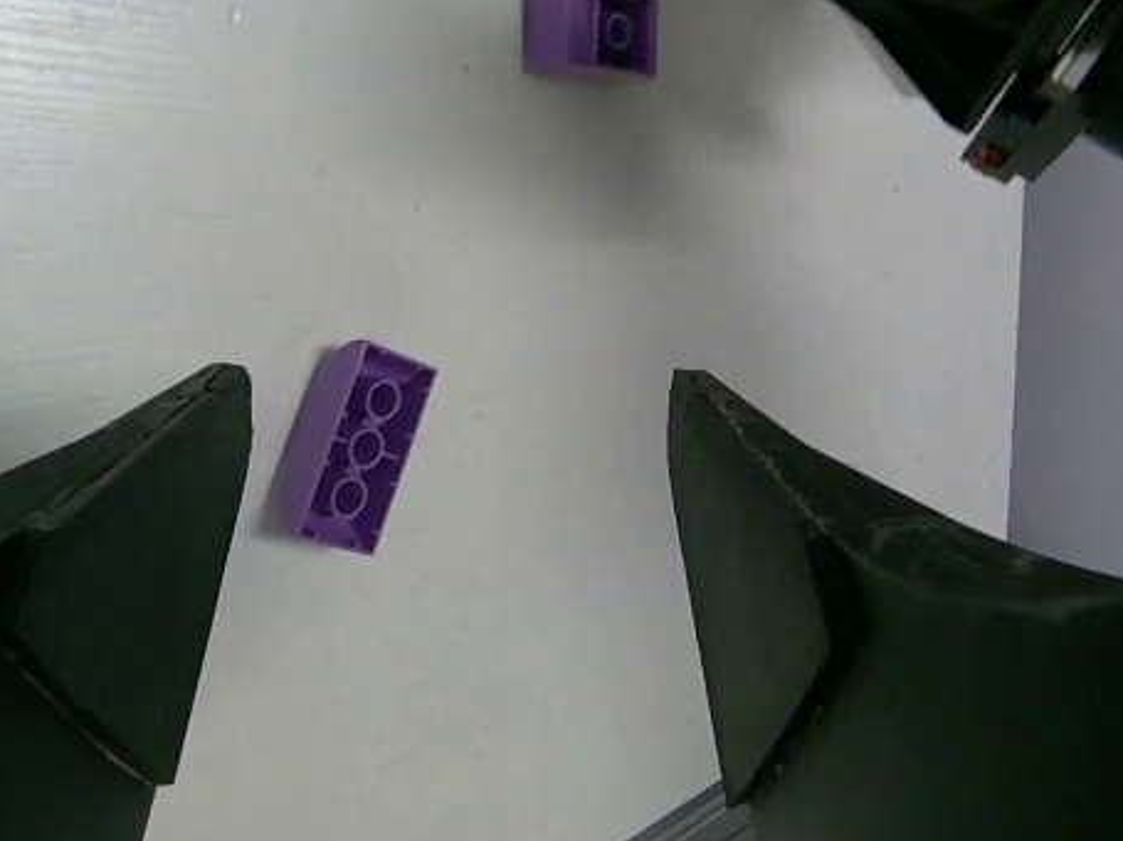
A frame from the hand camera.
What would you say the width of the purple lego seen at [364, 405] is?
Answer: 1.5 inches
Need to know how long the purple lego seen at [364, 405] is before moving on.
Answer: 2.4 inches
